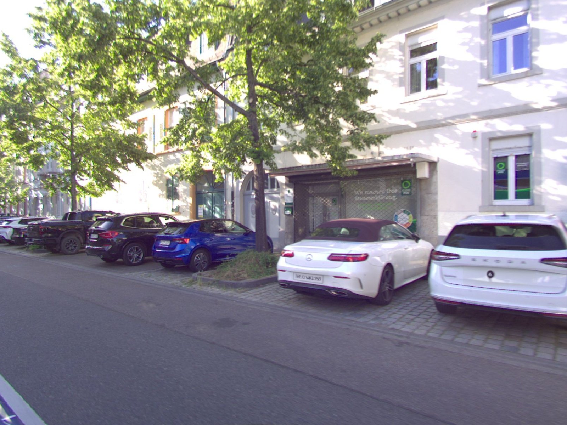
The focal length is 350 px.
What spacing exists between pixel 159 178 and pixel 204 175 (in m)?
11.2

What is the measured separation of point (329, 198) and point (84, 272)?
30.3 ft

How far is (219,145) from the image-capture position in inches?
440

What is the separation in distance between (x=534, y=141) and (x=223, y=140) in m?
8.81

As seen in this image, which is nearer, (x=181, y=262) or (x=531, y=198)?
(x=181, y=262)

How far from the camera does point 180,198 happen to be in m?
19.5

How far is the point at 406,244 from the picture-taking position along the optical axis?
22.7 ft

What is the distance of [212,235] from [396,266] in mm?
5343

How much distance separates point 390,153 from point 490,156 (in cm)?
288

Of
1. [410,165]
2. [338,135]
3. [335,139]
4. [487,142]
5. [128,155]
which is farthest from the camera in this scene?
[128,155]

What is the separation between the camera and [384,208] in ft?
43.2

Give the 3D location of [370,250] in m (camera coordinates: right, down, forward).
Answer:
(1.37, 0.58, 5.73)

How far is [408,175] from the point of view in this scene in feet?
38.9

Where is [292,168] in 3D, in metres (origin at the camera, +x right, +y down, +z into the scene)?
(0.35, -1.79, 14.79)

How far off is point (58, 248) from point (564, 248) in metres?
15.7

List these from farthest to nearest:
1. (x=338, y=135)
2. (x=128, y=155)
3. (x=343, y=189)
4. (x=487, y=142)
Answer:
1. (x=128, y=155)
2. (x=343, y=189)
3. (x=487, y=142)
4. (x=338, y=135)

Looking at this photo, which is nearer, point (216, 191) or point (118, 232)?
point (118, 232)

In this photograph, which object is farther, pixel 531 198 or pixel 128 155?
pixel 128 155

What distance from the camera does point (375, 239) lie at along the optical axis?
618cm

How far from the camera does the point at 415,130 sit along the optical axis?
11754mm

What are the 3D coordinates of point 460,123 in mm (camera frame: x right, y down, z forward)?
(5301, -2591, 11009)

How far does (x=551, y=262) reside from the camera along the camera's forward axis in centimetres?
410

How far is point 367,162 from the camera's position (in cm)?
1118
